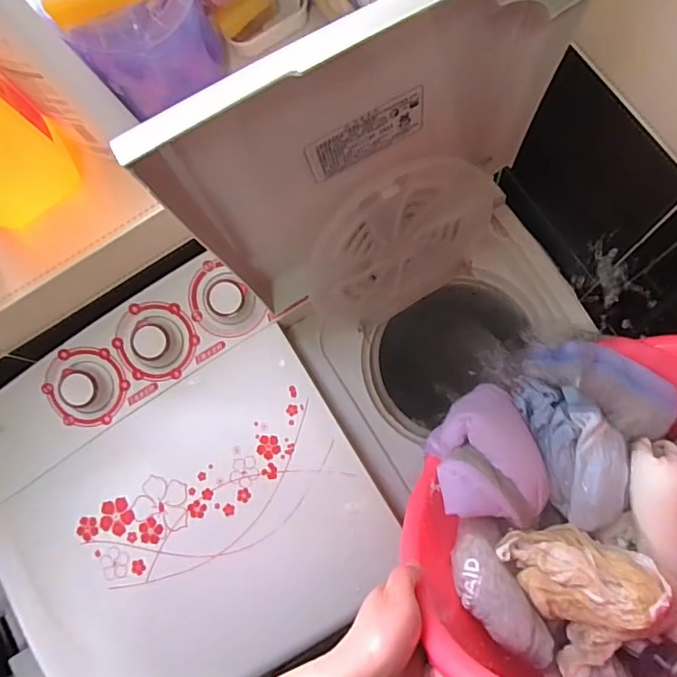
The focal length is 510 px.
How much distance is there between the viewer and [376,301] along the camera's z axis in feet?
1.99

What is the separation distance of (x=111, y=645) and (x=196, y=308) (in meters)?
0.37

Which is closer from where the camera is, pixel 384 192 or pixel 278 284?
pixel 384 192

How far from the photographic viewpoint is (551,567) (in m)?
0.45

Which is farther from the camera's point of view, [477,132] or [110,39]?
[477,132]

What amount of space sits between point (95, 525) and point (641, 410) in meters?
0.59

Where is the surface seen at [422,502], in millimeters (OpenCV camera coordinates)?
(84, 163, 497)

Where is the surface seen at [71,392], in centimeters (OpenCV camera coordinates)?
(-29.1, 5.9, 57.0)

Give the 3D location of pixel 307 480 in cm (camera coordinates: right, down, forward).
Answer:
(-3.3, 15.3, 54.7)

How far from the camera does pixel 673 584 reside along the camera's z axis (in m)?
0.42

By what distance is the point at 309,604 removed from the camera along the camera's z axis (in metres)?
0.54

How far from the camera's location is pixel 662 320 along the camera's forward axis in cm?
101.3

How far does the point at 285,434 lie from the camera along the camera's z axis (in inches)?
21.92

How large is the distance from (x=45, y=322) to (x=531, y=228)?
722mm

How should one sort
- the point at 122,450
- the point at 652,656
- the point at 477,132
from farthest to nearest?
1. the point at 122,450
2. the point at 477,132
3. the point at 652,656

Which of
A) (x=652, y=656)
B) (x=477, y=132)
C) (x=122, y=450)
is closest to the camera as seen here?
(x=652, y=656)

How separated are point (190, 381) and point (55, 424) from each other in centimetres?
16.0

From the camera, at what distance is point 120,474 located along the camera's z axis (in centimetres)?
57.7

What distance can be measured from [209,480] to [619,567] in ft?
1.35

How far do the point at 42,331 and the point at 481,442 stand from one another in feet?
1.57

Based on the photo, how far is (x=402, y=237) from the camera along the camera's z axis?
0.55 m

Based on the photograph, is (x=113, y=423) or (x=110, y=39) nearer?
(x=110, y=39)

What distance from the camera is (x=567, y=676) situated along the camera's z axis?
1.403ft
